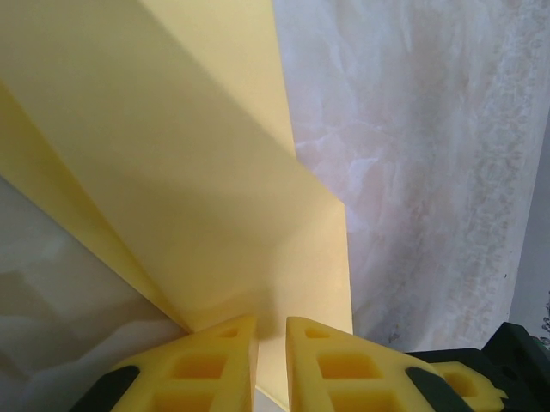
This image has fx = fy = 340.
### Need to know the nearer one: the spot at pixel (429, 139) or the spot at pixel (449, 345). Use a full sentence.
Looking at the spot at pixel (429, 139) and the spot at pixel (449, 345), what sits nearer the lens is the spot at pixel (429, 139).

### Need to know the nearer one: the spot at pixel (402, 260) or the spot at pixel (351, 179). Use a full sentence.
Looking at the spot at pixel (402, 260) and the spot at pixel (351, 179), what sits nearer the lens is the spot at pixel (351, 179).

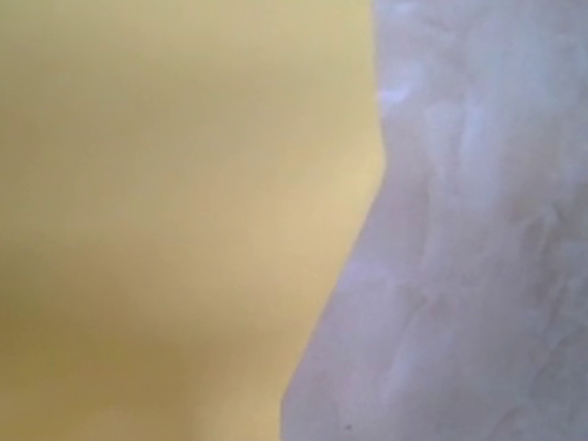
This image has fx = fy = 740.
### Need to know the nearer one: the spot at pixel (218, 326) or the spot at pixel (10, 213). Use a full sentence.
Looking at the spot at pixel (218, 326) and the spot at pixel (10, 213), what sits nearer the lens is the spot at pixel (10, 213).

### Need to know the nearer one: the spot at pixel (71, 106) or the spot at pixel (326, 43). Use a full sentence.
Looking at the spot at pixel (71, 106) and the spot at pixel (326, 43), what sits nearer the lens is the spot at pixel (71, 106).

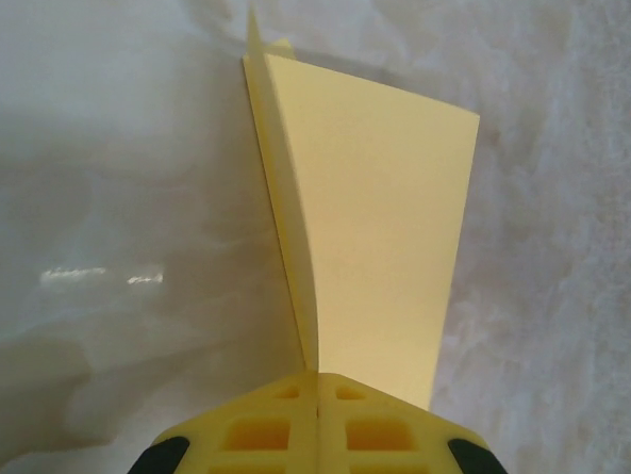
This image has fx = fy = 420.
### Need to know the nearer one: the spot at pixel (618, 359) or the spot at pixel (113, 102). Use a full sentence.
Looking at the spot at pixel (618, 359) and the spot at pixel (113, 102), what sits nearer the lens is the spot at pixel (113, 102).

